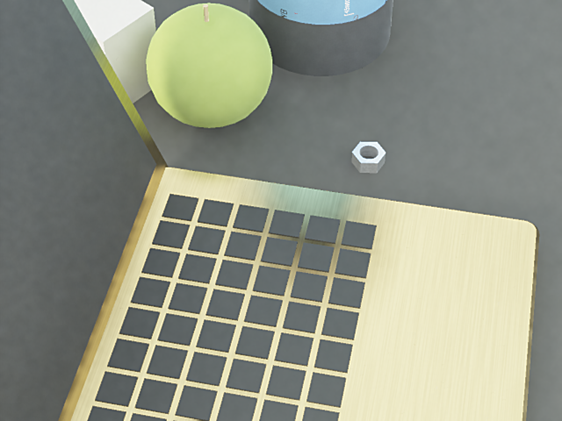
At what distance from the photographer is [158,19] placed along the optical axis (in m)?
0.718

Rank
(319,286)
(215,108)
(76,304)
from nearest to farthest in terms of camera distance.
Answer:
(76,304)
(319,286)
(215,108)

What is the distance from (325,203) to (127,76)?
14.3cm

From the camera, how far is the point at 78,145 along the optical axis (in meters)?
0.536

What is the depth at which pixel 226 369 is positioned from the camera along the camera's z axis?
20.89 inches

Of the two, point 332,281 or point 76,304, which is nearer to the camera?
point 76,304

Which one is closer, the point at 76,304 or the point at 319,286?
the point at 76,304

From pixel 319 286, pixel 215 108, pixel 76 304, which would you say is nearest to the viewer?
pixel 76 304

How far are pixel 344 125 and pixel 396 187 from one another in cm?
5.5

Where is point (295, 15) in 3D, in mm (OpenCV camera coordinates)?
(8, -112, 651)

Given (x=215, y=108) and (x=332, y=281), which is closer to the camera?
(x=332, y=281)

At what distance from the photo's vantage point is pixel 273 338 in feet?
1.778

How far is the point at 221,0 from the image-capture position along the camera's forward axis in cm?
73.0

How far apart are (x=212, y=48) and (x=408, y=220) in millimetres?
139

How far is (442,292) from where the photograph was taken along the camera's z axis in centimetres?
56.0

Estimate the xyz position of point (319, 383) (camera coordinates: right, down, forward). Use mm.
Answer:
(18, 80, 524)

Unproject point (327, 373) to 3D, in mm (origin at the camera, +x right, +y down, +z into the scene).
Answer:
(22, 76, 529)

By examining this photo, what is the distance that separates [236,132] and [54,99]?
15.3cm

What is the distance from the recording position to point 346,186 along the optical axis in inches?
24.54

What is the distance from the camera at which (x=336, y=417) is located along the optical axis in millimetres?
513

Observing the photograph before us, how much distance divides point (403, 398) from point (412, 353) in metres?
0.026

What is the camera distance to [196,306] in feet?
1.816

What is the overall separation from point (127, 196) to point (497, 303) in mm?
192
